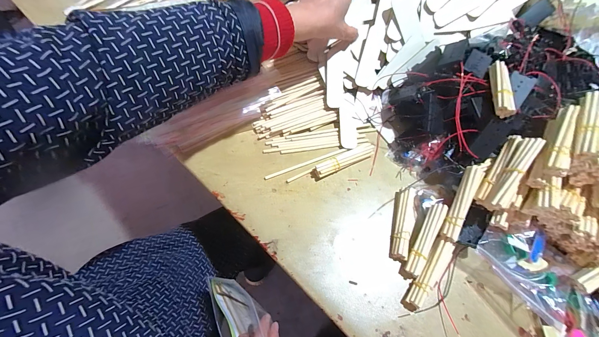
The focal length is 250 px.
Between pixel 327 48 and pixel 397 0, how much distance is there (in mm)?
142

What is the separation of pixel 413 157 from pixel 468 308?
213mm

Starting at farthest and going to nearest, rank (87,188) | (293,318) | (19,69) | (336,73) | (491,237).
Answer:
(87,188) → (293,318) → (336,73) → (491,237) → (19,69)

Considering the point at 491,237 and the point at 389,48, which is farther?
the point at 389,48

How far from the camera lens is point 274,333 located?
36.2 centimetres

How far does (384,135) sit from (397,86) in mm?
90

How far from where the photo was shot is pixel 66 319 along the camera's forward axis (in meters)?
0.171

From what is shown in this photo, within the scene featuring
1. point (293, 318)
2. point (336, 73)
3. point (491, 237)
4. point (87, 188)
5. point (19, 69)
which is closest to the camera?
point (19, 69)

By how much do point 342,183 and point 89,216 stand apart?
1168mm

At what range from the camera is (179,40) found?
0.252 meters

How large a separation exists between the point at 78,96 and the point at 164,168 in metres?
1.097

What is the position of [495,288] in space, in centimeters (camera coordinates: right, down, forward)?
(25.5, 15.6, 32.7)

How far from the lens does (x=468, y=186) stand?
1.106 ft

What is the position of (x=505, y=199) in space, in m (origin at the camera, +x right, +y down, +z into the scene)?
(0.248, 0.037, 0.303)

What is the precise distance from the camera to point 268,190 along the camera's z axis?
38.2cm

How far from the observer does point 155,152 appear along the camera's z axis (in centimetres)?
119.6

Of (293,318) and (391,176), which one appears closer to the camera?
(391,176)

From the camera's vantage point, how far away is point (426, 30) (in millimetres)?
435

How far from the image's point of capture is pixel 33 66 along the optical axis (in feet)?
0.601

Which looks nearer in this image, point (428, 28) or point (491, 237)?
point (491, 237)

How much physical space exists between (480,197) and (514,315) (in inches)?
5.89

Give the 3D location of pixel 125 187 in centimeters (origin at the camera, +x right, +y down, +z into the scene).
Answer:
(-78.4, 8.6, 113.1)

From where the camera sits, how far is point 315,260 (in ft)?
1.104
